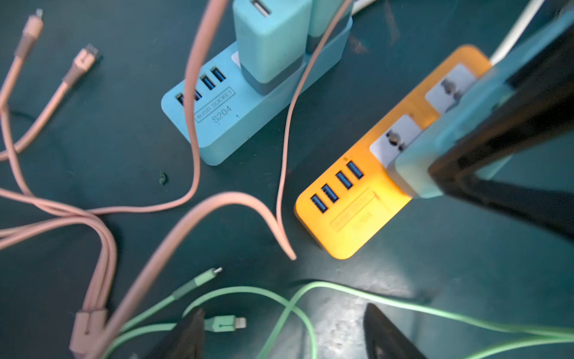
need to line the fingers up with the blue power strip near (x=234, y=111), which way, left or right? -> Left
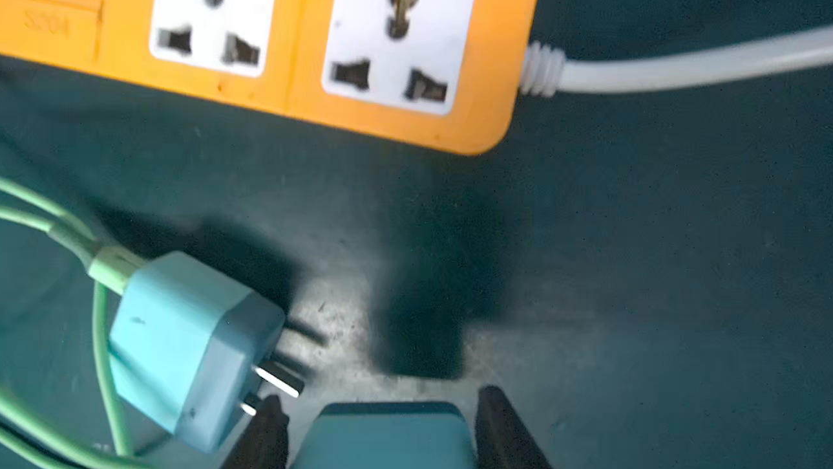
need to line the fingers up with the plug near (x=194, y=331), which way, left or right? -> Left
